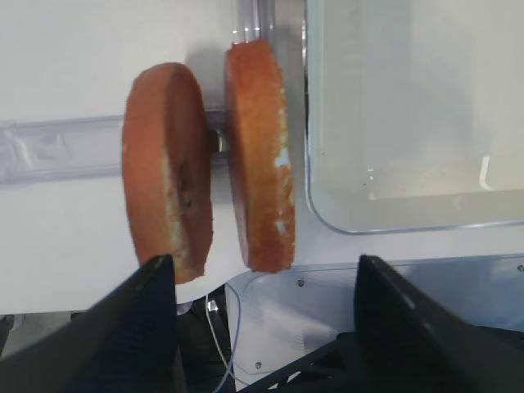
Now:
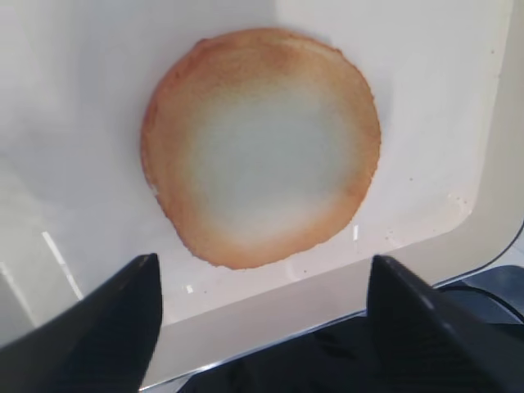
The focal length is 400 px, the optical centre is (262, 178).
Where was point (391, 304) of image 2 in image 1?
on the gripper
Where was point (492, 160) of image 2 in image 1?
out of view
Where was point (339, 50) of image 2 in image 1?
out of view
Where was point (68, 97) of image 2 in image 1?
out of view
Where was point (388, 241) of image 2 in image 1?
out of view
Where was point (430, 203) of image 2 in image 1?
out of view
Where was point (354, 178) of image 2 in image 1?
out of view
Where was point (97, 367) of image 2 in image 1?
on the gripper
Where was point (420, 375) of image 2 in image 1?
on the gripper
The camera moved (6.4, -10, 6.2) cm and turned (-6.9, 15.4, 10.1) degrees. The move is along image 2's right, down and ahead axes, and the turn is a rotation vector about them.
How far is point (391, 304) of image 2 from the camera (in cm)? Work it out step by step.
In image 1: it moves with the camera, so can't triangulate
Depth by eye ≈ 10.2 cm
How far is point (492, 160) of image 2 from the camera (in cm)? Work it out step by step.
In image 1: out of view, so can't triangulate
Depth by eye ≈ 20.5 cm
